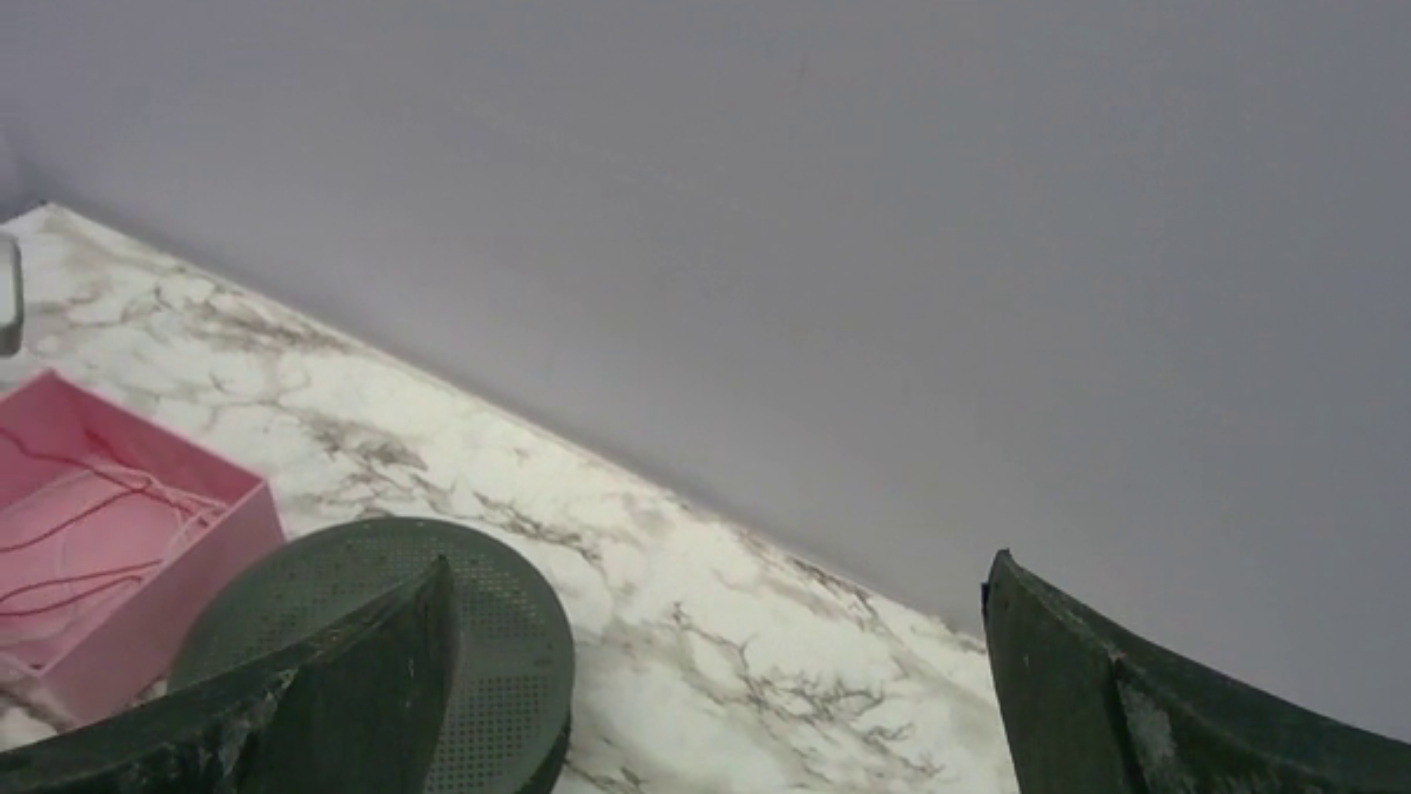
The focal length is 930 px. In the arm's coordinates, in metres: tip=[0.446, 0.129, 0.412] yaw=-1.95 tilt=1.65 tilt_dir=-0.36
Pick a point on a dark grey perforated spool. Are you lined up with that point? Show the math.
Dark grey perforated spool: at (498, 762)
Spot straight below the gripper: below the image
Offset right in the image: about -0.061 m
Offset up in the image: about 0.128 m
Image right, in the arm's axes = (cos(yaw), sin(yaw)) = (cos(-1.95), sin(-1.95)) = (-0.370, -0.929)
Image up, in the arm's axes = (-sin(yaw), cos(yaw)) = (0.929, -0.370)
Move = offset right * image right + offset up * image up = -0.061 * (-0.370, -0.929) + 0.128 * (0.929, -0.370) = (0.141, 0.009) m
Target = tip + move = (0.446, 0.129) + (0.141, 0.009) = (0.587, 0.138) m
Distance to move = sqrt(0.141^2 + 0.009^2) = 0.141 m
Lined up (within 0.02 m)? 0.141 >= 0.02, so no
